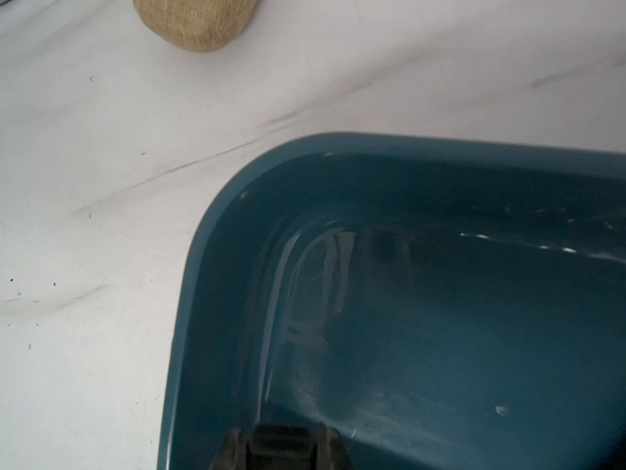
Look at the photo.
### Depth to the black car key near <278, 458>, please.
approx. 71 mm

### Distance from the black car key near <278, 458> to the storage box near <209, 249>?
approx. 63 mm

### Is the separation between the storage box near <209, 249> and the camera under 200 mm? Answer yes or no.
yes

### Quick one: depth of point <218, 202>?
approx. 106 mm

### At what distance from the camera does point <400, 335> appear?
approx. 152 mm

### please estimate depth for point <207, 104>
approx. 180 mm

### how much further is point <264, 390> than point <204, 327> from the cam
approx. 46 mm

